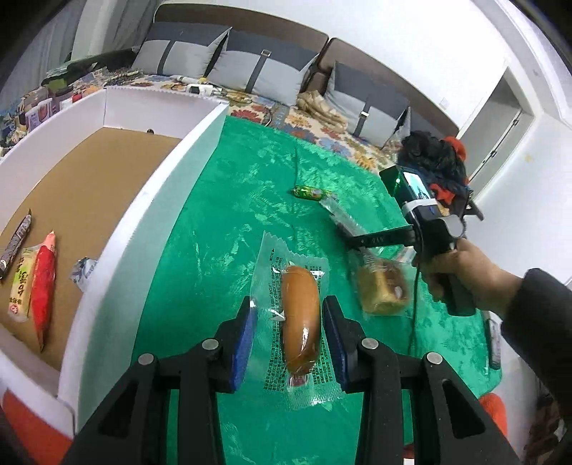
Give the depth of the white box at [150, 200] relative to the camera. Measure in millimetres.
The depth is 156 millimetres.
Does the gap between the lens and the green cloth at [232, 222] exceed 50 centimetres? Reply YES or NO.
NO.
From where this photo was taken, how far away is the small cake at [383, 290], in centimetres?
Around 27.4 centimetres.
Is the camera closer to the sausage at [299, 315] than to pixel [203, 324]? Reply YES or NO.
YES.
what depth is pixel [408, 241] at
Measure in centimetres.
That's 23.4 centimetres.
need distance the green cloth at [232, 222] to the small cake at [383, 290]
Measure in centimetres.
roughly 22.9 centimetres
